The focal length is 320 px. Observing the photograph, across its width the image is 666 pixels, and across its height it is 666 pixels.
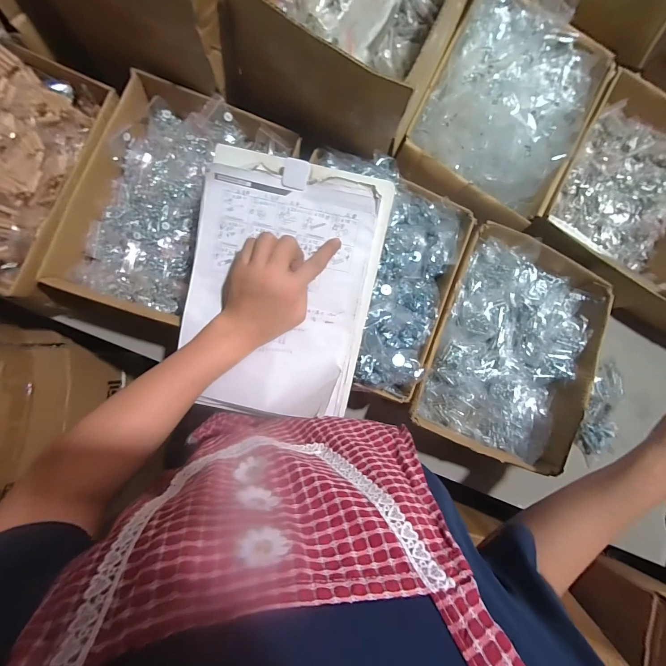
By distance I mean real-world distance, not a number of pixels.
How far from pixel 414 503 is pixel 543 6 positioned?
28.58 inches

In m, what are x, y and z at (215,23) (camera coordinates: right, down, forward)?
(-0.136, -0.358, 0.365)

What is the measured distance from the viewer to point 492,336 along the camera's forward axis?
1.599 ft

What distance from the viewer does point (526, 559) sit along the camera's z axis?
0.302 meters

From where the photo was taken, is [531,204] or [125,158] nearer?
[125,158]

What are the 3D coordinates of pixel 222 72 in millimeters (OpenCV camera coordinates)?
(-145, -340, 413)

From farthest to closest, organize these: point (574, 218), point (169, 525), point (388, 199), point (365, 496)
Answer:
point (574, 218) → point (388, 199) → point (365, 496) → point (169, 525)

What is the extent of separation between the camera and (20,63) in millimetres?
417

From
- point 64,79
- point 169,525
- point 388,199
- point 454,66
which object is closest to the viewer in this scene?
point 169,525

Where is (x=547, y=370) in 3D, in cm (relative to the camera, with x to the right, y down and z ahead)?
(34.3, 6.0, 50.6)

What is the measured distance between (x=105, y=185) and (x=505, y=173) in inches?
23.38

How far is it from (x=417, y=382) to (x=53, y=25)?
72.1cm

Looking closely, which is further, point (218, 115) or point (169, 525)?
point (218, 115)

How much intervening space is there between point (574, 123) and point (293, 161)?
0.462m

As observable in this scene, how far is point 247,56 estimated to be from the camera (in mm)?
423

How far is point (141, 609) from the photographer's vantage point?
0.158 m

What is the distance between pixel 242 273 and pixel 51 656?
11.93 inches

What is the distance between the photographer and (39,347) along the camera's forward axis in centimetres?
53.9

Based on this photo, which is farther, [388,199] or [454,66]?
[454,66]

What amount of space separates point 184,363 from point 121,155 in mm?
332

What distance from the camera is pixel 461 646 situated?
170mm

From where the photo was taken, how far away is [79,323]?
52.2 cm

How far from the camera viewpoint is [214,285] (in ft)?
1.305
